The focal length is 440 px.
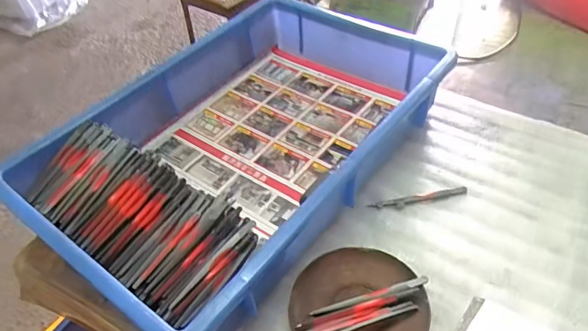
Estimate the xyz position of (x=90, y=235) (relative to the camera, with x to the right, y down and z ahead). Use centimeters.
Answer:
(-18.5, 6.4, 40.5)

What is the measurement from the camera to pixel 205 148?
0.537m

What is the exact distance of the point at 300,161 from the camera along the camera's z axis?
0.506 meters

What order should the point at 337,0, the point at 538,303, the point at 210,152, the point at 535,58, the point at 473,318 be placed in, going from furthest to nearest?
the point at 337,0
the point at 535,58
the point at 210,152
the point at 538,303
the point at 473,318

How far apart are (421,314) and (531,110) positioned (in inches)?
12.63

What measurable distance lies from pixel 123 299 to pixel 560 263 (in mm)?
373

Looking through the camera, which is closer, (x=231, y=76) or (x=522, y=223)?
(x=522, y=223)

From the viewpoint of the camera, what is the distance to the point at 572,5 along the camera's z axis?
2.144ft

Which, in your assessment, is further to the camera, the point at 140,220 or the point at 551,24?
the point at 551,24

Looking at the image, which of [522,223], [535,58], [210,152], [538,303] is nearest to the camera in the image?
[538,303]

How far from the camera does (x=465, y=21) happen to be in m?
0.699

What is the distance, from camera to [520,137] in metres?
0.506

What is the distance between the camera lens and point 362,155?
1.340ft

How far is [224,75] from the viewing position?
61.1cm

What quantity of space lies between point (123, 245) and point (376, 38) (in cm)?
38.0

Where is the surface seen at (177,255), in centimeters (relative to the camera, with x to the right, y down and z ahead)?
(-10.2, 7.9, 38.6)

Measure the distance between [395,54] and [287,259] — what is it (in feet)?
0.987

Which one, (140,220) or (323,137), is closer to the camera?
(140,220)

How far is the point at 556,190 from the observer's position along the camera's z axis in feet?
1.472

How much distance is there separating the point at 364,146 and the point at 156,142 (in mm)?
267

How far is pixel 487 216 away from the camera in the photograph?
0.437m

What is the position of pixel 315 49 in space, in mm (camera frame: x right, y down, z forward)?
(30, -163, 639)

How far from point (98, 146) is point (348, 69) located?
33.7 cm
